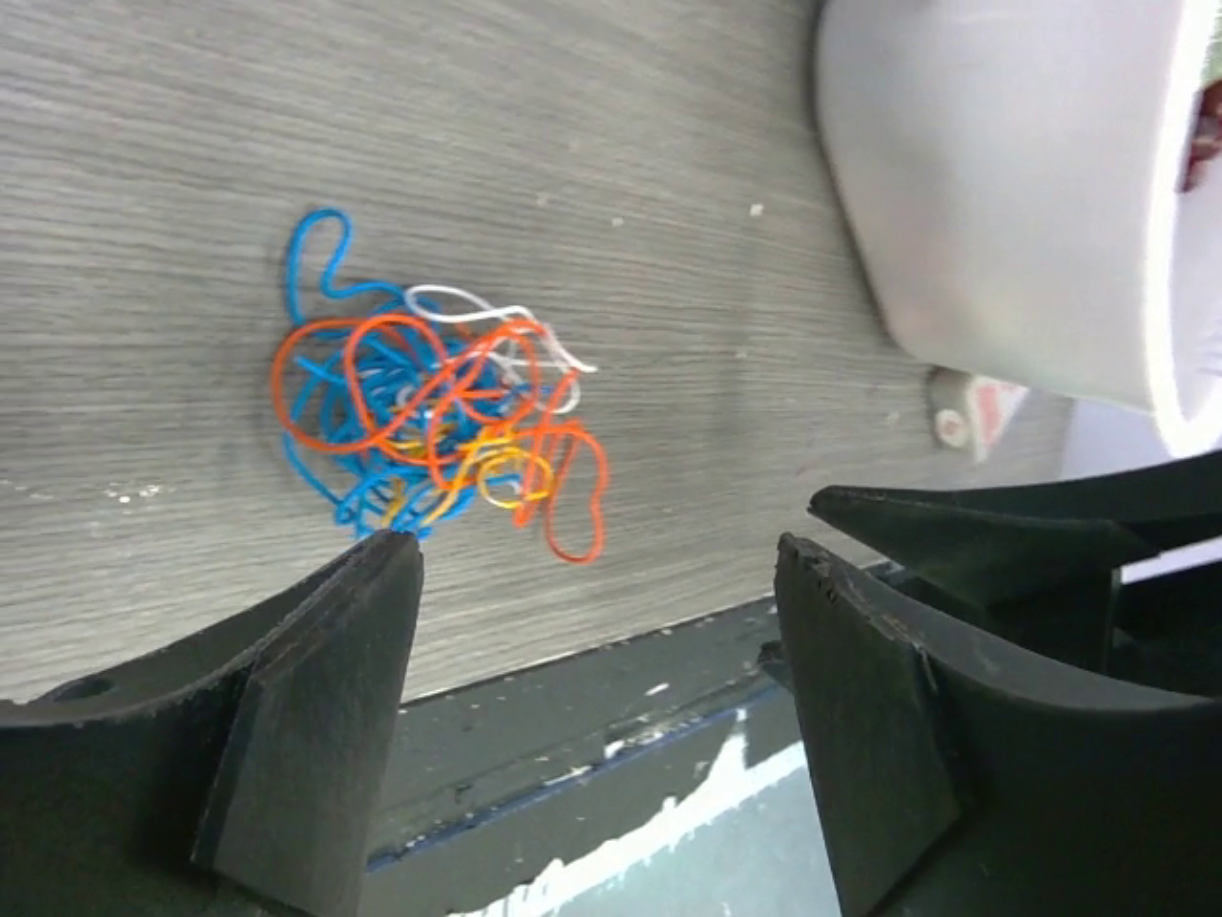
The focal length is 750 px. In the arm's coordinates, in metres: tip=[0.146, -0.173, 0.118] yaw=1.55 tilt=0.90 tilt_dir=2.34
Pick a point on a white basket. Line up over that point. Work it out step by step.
White basket: at (1007, 138)
Going straight down, the gripper lands at: (377, 456)
Error right in the image ≈ 0.203 m
Error up in the image ≈ 0.096 m
Image right, in the arm's axes = (cos(yaw), sin(yaw)) = (cos(1.55), sin(1.55)) = (0.021, 1.000)
Image up, in the arm's axes = (-sin(yaw), cos(yaw)) = (-1.000, 0.021)
Move = error right * image right + error up * image up = 0.203 * (0.021, 1.000) + 0.096 * (-1.000, 0.021) = (-0.092, 0.205) m
Goal = tip + move = (0.146, -0.173) + (-0.092, 0.205) = (0.054, 0.032) m
Length of the move = sqrt((-0.092)^2 + 0.205^2) = 0.225 m
Lined up to begin with (within 0.02 m)? 0.225 >= 0.02, so no
